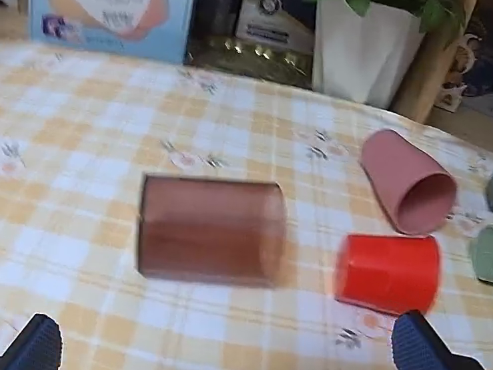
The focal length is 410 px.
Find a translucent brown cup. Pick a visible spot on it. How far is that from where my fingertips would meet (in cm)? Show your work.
Where the fingertips would meet: at (224, 303), depth ≈ 13.1 cm
Translucent brown cup: at (212, 230), depth ≈ 25.0 cm
Forward = object depth − fingertip depth = 25.0 − 13.1 = 11.9 cm
Right of the fingertips ≈ -0.7 cm
Down from the fingertips ≈ -1.4 cm
Total distance = √(forward² + right² + down²) = √(11.9² + (-0.7)² + (-1.4)²) = 12.0 cm
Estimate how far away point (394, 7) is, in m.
0.440
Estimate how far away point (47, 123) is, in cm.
39.3
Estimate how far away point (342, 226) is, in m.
0.363
